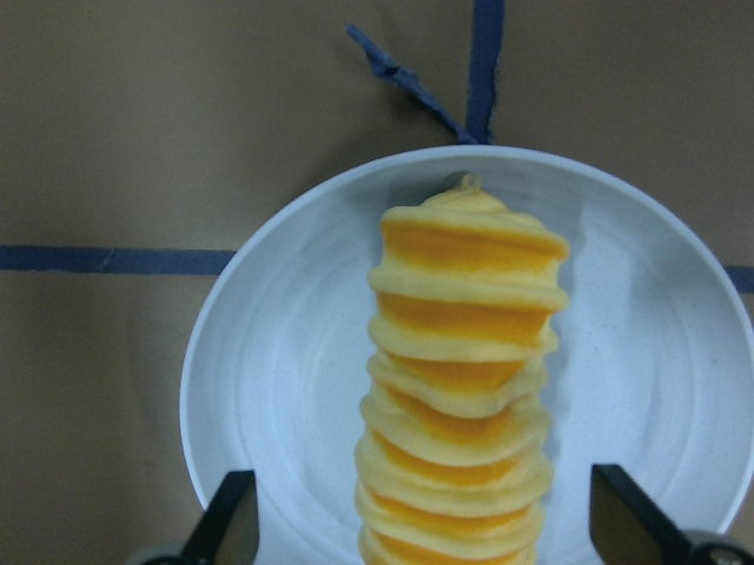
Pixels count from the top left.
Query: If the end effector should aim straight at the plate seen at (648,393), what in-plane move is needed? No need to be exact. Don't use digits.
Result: Right: ten centimetres, then up: one centimetre.
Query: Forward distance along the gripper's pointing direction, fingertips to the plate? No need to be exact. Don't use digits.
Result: Six centimetres.
